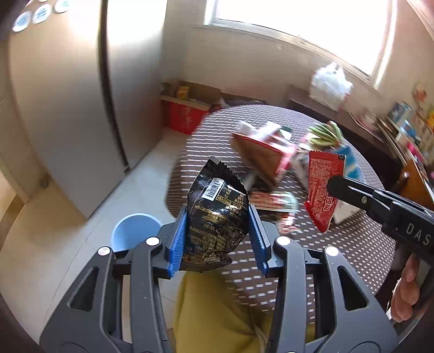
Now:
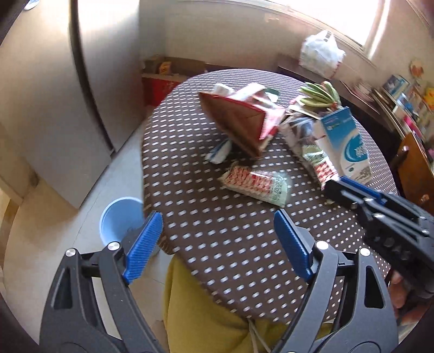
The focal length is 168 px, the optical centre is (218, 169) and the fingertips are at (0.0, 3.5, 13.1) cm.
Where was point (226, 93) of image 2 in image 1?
[249, 131]
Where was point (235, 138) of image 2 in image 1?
[259, 172]
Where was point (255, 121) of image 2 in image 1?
[275, 160]
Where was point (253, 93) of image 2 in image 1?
[271, 132]
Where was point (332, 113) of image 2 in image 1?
[335, 151]
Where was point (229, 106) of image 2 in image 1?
[255, 146]
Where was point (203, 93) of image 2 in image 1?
[235, 134]
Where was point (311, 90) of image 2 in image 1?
[319, 130]
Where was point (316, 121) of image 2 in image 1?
[322, 158]
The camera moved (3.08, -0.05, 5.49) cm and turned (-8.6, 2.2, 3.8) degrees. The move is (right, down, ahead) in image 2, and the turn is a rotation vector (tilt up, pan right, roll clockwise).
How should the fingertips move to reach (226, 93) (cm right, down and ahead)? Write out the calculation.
Match in image 1: (249, 131)
Lens distortion: small
Corrected for the turn = (249, 131) rotated by (8.6, -2.2, -3.8) degrees = (240, 102)
Parallax in x = 240 - 226 = 14 px
Pixels from centre = 240 - 218 = 22 px
Depth = (focal length · move right - pixels from centre · move ahead) / parallax = (168 · 3.08 - 22 · 5.49) / 14 = (517.44 - 120.78) / 14 = 396.66 / 14 = 28.3 cm
Right of the camera ≈ 1.6 cm
Down from the camera ≈ -13.7 cm
From the fingertips = (right, down, depth) - fingertips = (1.6, -13.7, 28.3) - (0.0, 3.5, 13.1) = (1.6, -17.2, 15.2) cm
Between the fingers? no
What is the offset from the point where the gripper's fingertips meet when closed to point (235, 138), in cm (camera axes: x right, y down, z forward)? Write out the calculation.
Match in image 1: (259, 172)
Lens distortion: small
Corrected for the turn = (259, 172) rotated by (8.6, -2.2, -3.8) degrees = (252, 144)
Parallax in x = 252 - 235 = 17 px
Pixels from centre = 252 - 218 = 34 px
Depth = (focal length · move right - pixels from centre · move ahead) / parallax = (168 · 3.08 - 34 · 5.49) / 17 = (517.44 - 186.66) / 17 = 330.78 / 17 = 19.5 cm
Right of the camera = (x - centre x) · depth / focal length = (235 - 218) · 19.5 / 168 = 2.0 cm
Down from the camera = (y - centre y) · depth / focal length = (138 - 169) · 19.5 / 168 = -3.6 cm
From the fingertips = (right, down, depth) - fingertips = (2.0, -3.6, 19.5) - (0.0, 3.5, 13.1) = (2.0, -7.1, 6.4) cm
Between the fingers? no
